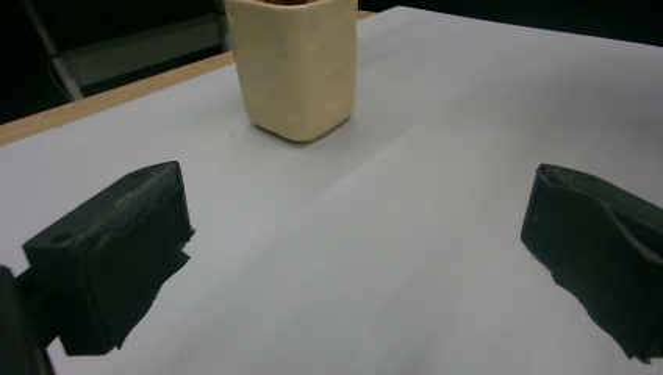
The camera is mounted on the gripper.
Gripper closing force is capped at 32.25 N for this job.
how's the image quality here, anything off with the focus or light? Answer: It's a bit soft and grainy, with dim, uneven light and a very dark background.
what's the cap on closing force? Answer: Closing force is capped at 32.25 N.
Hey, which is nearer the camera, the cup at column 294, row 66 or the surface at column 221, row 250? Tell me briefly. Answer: The surface at column 221, row 250 is nearer the lens.
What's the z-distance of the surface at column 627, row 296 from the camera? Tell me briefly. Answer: Looks like 6.0 centimetres.
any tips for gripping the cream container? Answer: Close the jaws gently on opposite sides and keep it upright, since there seems to be something inside.
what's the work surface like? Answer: Plain white tabletop or sheet
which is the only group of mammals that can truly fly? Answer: Bats are the only mammals capable of true powered flight.
